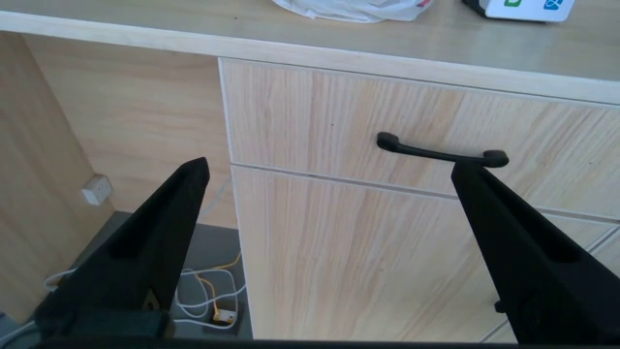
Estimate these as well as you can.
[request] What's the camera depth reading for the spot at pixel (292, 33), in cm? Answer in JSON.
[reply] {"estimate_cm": 29.5}
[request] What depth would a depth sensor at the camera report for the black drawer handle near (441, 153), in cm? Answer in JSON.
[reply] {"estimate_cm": 31.1}
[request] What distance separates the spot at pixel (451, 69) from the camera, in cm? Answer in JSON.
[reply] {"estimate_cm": 26.5}
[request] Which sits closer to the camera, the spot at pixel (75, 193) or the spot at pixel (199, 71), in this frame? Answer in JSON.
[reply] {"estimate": "spot at pixel (199, 71)"}
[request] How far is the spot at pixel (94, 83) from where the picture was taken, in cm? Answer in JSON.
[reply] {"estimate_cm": 96.6}
